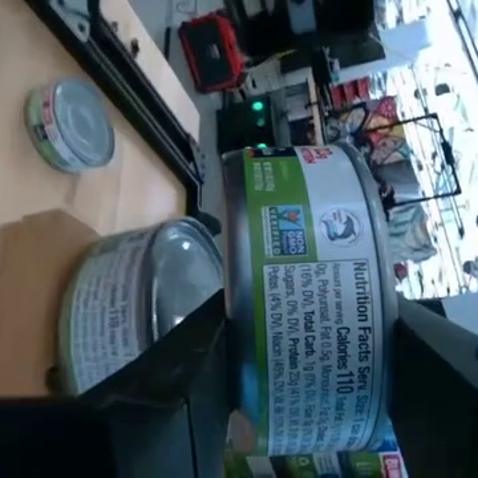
- Could you tell me the width of the green-label tin, in millimetres?
- I'd say 32 mm.
- Could you tell me how long the green-label tin is in the real world, in millimetres?
- Maybe 67 mm.
- Camera distance of the green-label tin, in millimetres?
- Maybe 85 mm.
